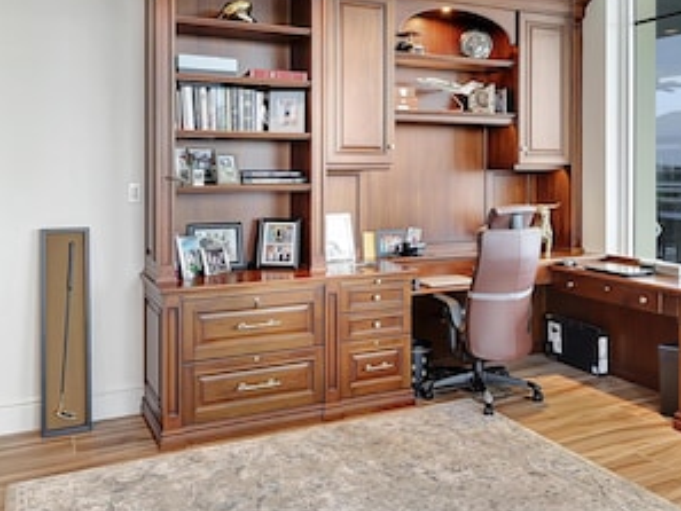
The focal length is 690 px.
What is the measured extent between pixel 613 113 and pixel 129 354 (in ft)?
11.5

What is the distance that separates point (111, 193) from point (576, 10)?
11.1 ft

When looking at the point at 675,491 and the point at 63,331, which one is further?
the point at 63,331

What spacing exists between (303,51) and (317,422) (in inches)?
82.2

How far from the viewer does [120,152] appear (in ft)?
12.6

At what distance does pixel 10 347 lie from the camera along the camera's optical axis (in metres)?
3.77

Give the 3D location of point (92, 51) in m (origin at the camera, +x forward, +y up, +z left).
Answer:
(3.71, 1.12, 1.35)

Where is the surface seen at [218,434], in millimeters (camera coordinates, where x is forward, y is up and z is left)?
(3671, -880, 608)

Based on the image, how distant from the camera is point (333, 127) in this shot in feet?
13.1

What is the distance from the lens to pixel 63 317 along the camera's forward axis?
3.79 meters

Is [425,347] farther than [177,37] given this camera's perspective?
Yes

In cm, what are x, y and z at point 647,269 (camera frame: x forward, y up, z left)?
(425, -7, -189)

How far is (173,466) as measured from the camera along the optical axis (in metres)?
3.33

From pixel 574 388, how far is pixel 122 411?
106 inches

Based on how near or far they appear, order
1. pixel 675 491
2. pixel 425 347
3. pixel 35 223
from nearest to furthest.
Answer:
1. pixel 675 491
2. pixel 35 223
3. pixel 425 347

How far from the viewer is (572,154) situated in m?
4.86

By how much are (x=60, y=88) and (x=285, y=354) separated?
6.10 feet

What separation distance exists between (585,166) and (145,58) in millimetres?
3074

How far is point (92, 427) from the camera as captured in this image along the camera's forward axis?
3.88m

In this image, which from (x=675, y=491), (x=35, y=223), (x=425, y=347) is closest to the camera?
(x=675, y=491)

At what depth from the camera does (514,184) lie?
5037 mm

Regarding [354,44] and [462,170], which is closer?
[354,44]

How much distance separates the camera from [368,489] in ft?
10.1
